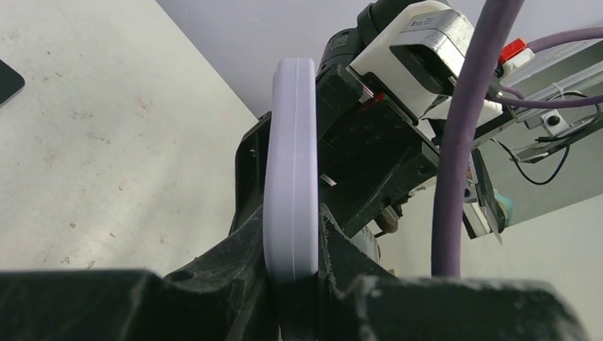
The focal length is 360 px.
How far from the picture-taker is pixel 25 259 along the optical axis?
32.2cm

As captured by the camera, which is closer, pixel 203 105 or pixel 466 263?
pixel 203 105

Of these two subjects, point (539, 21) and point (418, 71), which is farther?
point (539, 21)

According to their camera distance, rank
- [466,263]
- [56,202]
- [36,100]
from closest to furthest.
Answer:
[56,202], [36,100], [466,263]

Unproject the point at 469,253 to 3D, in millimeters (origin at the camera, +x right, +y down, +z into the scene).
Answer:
(1268, 622, 2640)

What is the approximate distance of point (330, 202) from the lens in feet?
0.802

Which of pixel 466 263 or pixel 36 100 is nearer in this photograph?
pixel 36 100

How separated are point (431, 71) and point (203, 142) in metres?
0.494

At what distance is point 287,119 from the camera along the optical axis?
0.313 feet

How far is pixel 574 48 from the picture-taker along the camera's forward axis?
80.9cm

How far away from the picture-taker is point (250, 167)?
24.7cm

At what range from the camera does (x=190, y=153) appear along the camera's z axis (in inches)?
22.77

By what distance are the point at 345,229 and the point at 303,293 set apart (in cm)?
14.5

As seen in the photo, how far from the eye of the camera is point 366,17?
263mm

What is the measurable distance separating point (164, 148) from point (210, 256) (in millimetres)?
482

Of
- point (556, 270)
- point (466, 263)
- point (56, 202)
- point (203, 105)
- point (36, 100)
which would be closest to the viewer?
point (56, 202)

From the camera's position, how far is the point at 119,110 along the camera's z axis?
1.610ft

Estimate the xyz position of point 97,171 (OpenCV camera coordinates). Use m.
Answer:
(-0.239, 0.001, 0.421)

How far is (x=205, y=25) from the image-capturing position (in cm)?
75.5

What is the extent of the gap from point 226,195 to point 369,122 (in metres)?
0.431

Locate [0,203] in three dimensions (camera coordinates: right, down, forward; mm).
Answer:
(-272, 30, 324)

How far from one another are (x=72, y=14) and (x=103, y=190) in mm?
265

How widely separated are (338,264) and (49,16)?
1.804 ft
